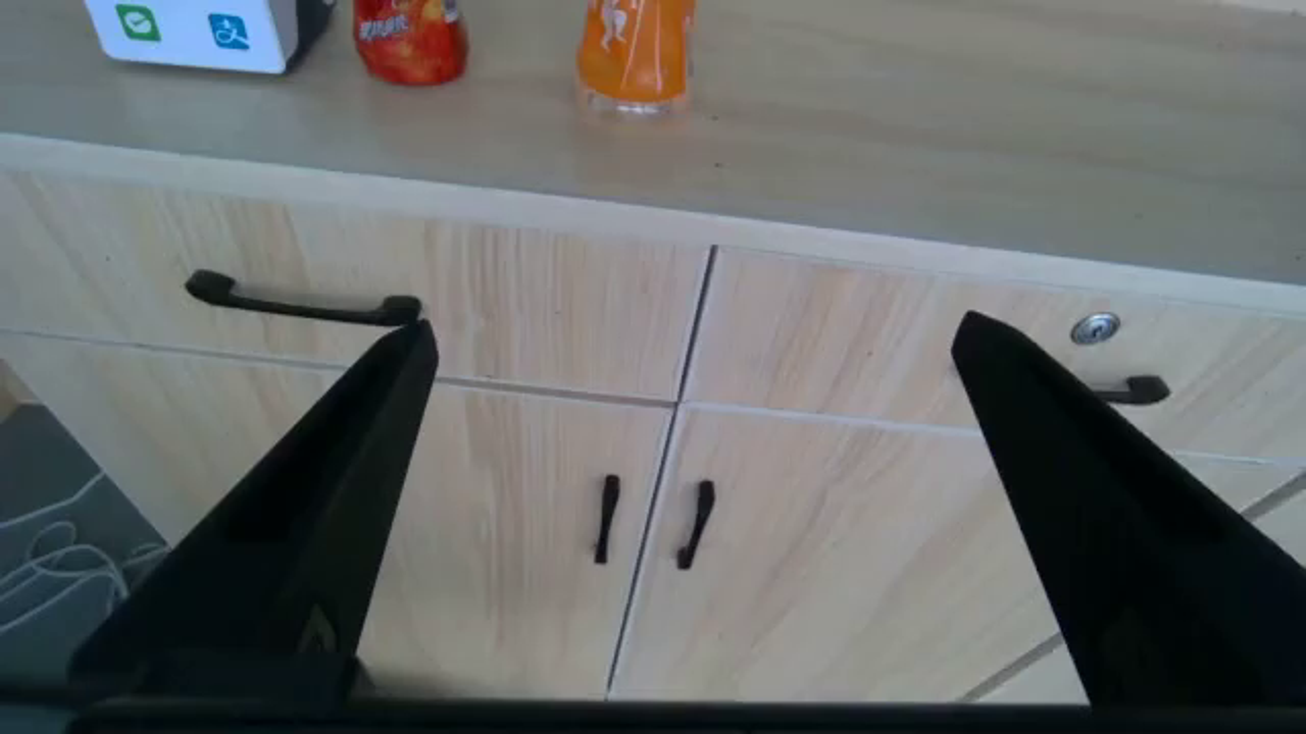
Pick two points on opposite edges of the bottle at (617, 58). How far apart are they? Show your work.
Real span ≈ 5.9 cm
Endpoints: (578, 58), (688, 58)
Span in pixels = 688 − 578 = 110 px
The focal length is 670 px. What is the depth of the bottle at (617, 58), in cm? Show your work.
Distance = focal length × real span / span in pixels = 670 × 5.9 / 110 = 35.9 cm
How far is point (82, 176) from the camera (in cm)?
31.9
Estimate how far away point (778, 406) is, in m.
0.46
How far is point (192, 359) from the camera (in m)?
0.43
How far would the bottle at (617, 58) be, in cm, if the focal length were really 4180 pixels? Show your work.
Distance = focal length × real span / span in pixels = 4180 × 5.9 / 110 = 224.2 cm
